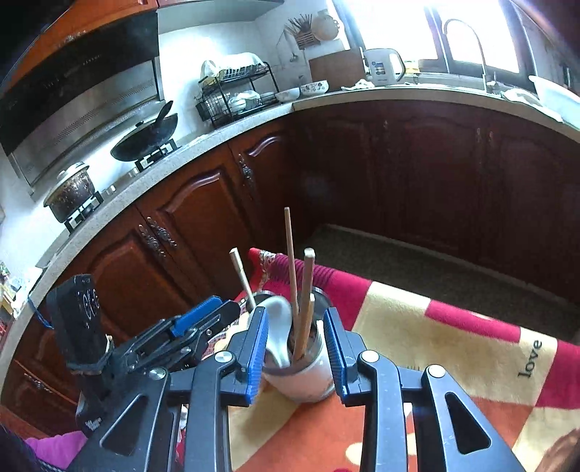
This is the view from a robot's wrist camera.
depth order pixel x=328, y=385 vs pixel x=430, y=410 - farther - Pixel x=328, y=385.
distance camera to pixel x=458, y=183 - 634 mm.
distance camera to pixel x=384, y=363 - 72 mm.
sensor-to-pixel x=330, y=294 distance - 355 mm.
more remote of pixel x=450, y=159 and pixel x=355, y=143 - Pixel x=355, y=143.
